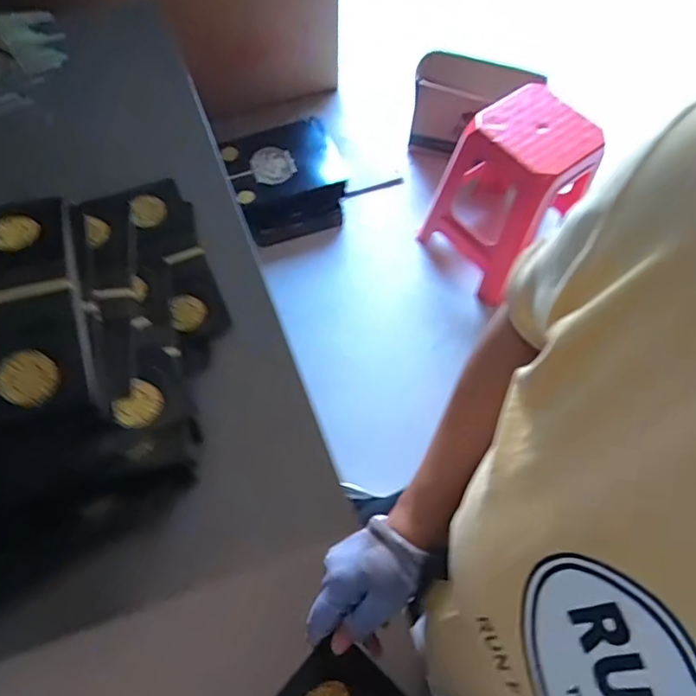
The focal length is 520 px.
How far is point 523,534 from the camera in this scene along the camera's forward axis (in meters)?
0.23

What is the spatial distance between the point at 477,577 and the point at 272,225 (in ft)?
4.77

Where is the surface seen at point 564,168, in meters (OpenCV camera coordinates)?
(0.517, -0.431, 1.254)

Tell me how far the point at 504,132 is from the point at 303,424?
0.96 metres

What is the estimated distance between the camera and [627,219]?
0.673ft

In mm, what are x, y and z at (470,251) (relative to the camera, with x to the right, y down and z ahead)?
(341, -269, 1451)

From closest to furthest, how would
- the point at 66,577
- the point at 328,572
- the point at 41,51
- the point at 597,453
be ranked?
the point at 597,453 → the point at 328,572 → the point at 66,577 → the point at 41,51

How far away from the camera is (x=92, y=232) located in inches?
25.41

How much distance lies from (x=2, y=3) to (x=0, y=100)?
12.89 inches

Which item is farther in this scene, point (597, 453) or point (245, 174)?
point (245, 174)

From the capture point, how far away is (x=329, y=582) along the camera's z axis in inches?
16.00

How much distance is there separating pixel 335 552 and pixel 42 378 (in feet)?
1.10

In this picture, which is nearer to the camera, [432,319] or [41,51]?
[41,51]

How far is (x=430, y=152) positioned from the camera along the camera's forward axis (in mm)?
1710

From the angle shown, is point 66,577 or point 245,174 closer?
point 66,577

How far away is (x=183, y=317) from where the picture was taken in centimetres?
67.5

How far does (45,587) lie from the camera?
0.55 metres

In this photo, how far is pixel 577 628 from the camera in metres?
0.21

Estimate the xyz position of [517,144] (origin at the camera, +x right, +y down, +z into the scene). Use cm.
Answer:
(40.7, -48.9, 126.0)

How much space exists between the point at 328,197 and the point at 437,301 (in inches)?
17.60

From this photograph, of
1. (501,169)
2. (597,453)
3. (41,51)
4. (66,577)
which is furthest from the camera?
(501,169)

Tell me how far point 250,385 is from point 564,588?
47.5 cm

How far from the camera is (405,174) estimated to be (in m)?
1.71
